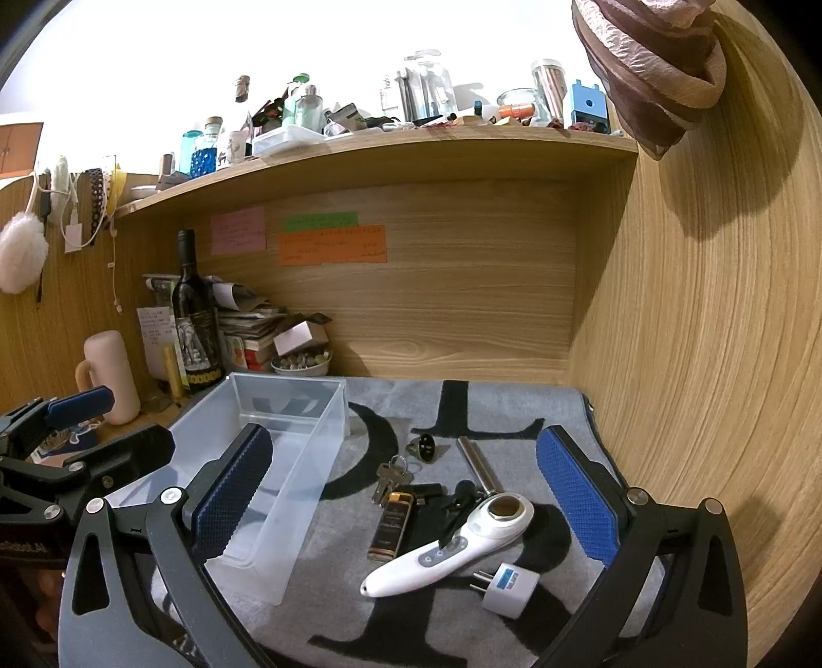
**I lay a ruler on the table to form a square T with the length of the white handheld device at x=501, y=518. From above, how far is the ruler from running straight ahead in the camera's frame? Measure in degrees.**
Around 24 degrees

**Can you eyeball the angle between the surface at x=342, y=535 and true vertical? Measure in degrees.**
Around 90 degrees

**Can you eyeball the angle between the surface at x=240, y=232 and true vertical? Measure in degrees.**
Around 0 degrees

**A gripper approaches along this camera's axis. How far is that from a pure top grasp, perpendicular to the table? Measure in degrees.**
Around 73 degrees

